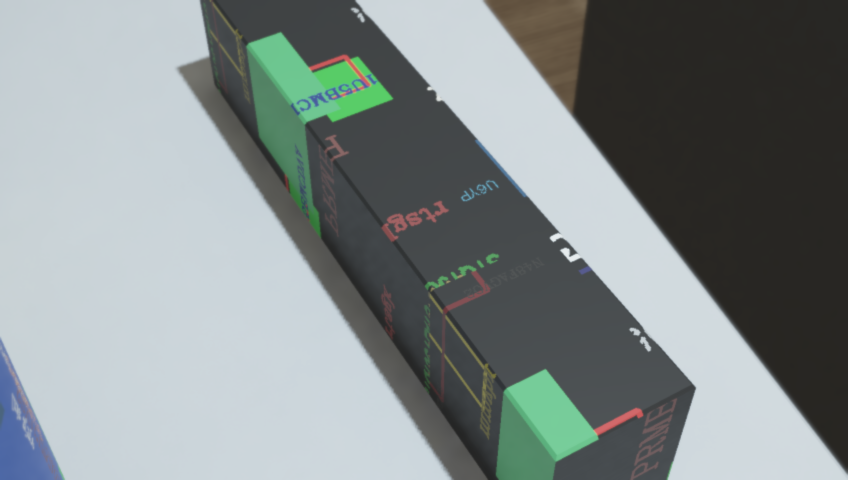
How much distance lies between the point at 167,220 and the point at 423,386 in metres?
0.10

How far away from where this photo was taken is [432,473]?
287mm

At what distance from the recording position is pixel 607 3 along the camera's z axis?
109.1cm

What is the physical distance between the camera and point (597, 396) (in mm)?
250

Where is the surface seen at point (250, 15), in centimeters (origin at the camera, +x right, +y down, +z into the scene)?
(-5.1, -6.6, 33.8)

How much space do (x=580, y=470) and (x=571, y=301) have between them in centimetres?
4.0

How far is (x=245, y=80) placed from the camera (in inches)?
13.59

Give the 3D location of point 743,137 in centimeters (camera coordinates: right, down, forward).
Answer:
(26.1, -8.4, 94.4)

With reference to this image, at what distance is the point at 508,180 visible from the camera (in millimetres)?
293

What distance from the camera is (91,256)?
1.096ft

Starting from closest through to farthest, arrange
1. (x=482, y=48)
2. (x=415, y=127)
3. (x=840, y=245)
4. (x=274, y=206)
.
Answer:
1. (x=415, y=127)
2. (x=274, y=206)
3. (x=482, y=48)
4. (x=840, y=245)

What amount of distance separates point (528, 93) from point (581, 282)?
125 millimetres

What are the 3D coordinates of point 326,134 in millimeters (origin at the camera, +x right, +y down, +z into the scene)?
(-26, -28, 305)

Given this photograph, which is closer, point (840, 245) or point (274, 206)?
point (274, 206)

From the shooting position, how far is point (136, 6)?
41.3cm

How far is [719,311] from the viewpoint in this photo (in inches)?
12.66

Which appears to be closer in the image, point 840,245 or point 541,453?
point 541,453

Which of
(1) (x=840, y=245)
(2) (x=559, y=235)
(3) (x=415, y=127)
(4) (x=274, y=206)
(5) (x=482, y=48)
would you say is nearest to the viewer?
(2) (x=559, y=235)

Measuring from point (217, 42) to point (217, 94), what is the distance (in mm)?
27

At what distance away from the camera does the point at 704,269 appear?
1072 millimetres

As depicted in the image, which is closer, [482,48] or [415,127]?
[415,127]

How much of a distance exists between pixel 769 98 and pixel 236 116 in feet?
2.03

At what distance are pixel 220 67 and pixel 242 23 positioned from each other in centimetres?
3.4
